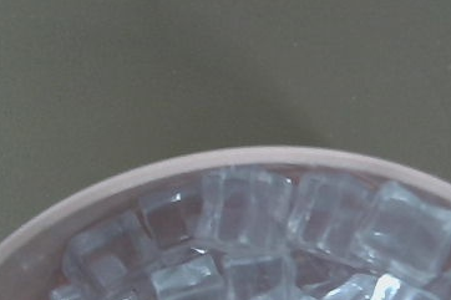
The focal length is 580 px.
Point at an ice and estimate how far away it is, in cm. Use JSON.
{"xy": [415, 223], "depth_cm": 18.8}
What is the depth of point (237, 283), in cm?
19.4
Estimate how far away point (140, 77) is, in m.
0.219
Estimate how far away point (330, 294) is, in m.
0.192
